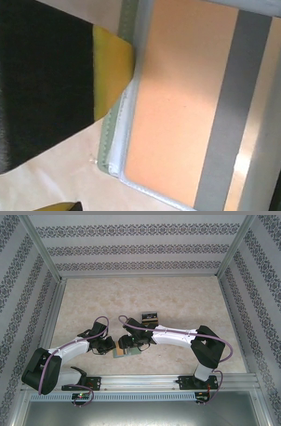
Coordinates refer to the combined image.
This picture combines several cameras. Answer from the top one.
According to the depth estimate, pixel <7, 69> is 11 centimetres from the camera.
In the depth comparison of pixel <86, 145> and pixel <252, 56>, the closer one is pixel <252, 56>.
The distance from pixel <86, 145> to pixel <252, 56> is 11 centimetres.
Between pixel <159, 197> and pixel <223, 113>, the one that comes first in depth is pixel <223, 113>.
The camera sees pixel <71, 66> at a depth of 13 centimetres.
